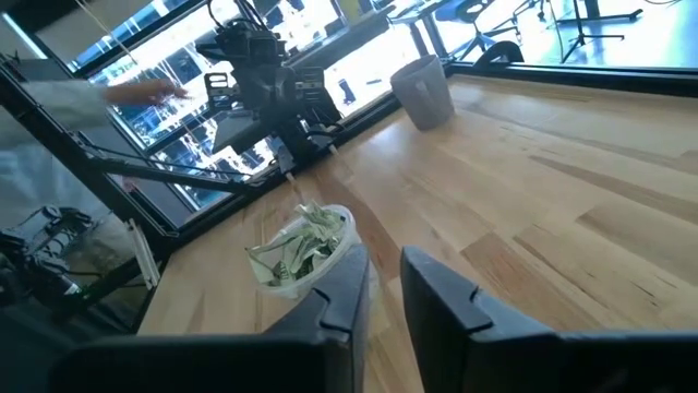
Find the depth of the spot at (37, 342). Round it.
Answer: 62cm
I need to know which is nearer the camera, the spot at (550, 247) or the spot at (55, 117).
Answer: The spot at (550, 247)
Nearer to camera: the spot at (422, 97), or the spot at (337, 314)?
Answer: The spot at (337, 314)
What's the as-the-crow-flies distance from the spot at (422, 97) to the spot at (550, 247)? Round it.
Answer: 34cm
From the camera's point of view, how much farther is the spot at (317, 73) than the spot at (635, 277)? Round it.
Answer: 35cm
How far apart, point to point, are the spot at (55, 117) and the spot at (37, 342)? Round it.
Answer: 40cm
